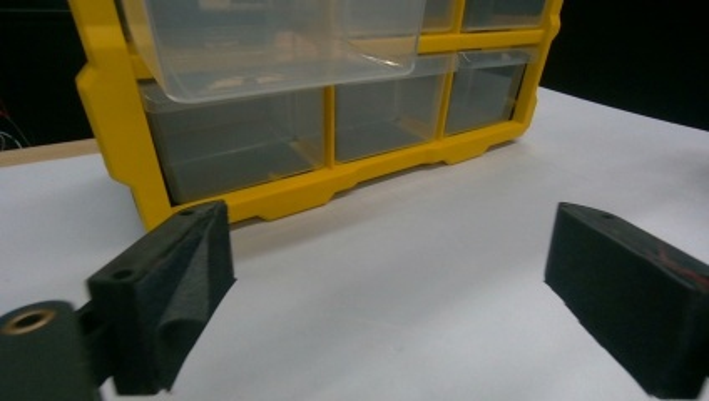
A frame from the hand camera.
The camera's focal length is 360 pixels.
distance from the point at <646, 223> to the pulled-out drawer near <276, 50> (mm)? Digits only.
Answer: 310
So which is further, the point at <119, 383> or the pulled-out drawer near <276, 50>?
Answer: pulled-out drawer near <276, 50>
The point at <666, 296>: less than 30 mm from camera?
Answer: no
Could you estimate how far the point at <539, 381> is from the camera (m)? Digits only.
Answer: 0.169
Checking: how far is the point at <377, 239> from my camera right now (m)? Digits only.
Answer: 0.257
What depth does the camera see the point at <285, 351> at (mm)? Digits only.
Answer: 178
